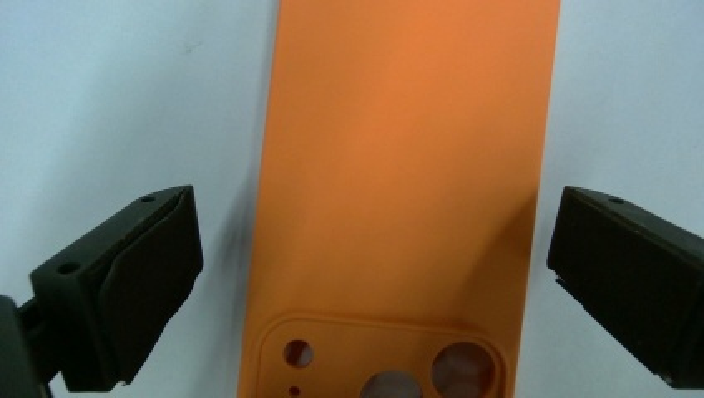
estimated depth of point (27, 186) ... 10.7 cm.
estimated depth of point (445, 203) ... 9.7 cm.
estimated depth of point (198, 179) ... 10.8 cm.
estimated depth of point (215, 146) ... 10.7 cm.
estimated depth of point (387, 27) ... 9.6 cm.
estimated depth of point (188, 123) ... 10.7 cm.
